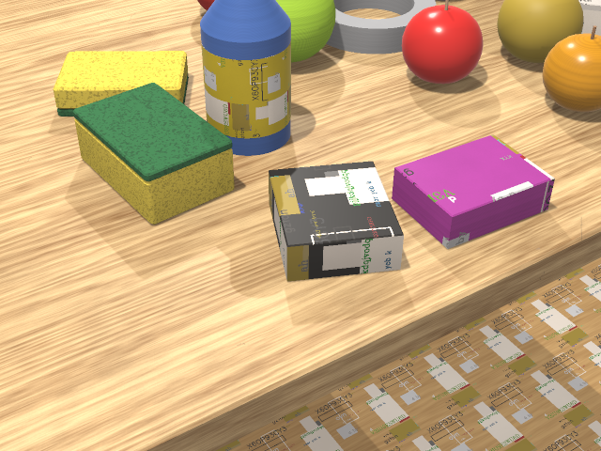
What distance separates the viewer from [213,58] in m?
0.592

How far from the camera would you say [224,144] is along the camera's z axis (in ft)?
1.864

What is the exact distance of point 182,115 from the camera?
596 mm

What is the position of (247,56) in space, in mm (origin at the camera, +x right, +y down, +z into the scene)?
(-36, -113, 582)

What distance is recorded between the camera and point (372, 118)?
0.673m

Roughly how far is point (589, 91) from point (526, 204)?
13.9 cm

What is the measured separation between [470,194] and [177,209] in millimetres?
190

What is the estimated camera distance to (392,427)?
161.6 centimetres

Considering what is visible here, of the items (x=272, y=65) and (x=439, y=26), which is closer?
(x=272, y=65)

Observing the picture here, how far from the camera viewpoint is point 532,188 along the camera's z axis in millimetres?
558

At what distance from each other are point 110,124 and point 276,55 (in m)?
0.122

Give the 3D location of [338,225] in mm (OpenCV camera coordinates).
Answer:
(23, 0, 521)

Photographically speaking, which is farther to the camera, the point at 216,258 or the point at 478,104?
the point at 478,104

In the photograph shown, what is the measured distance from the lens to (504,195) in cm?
54.8

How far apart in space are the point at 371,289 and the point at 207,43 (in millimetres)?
207

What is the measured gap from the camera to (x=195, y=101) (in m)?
0.693

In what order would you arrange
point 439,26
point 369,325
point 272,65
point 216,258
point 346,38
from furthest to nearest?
point 346,38
point 439,26
point 272,65
point 216,258
point 369,325
